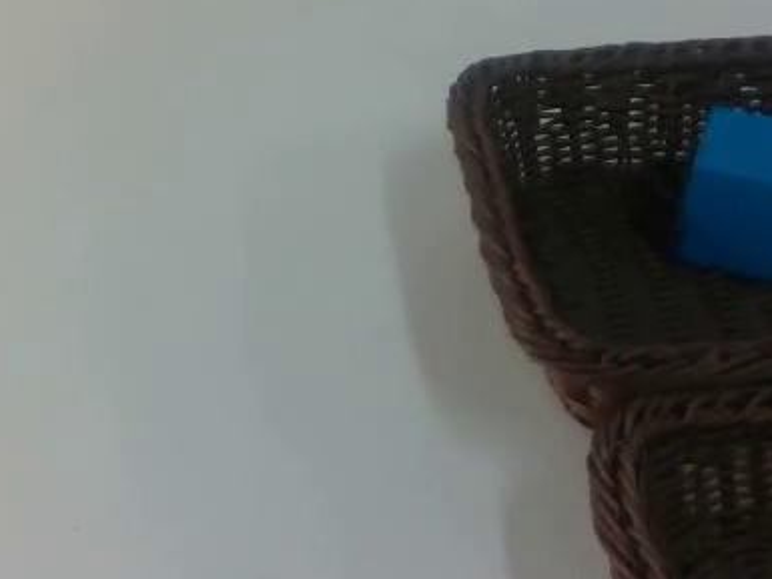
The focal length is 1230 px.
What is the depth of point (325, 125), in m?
0.631
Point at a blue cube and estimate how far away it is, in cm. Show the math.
Pixel: (752, 191)
Opposite edges: (731, 275), (770, 115)
Size in pixels = sqrt((770 - 731)^2 + (275 - 115)^2) = 165 px
Actual size: about 6.9 cm
Distance = focal length * actual size / size in pixels = 1230 * 6.9 / 165 = 51.4 cm
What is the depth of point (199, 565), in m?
0.457
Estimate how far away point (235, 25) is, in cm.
69.2
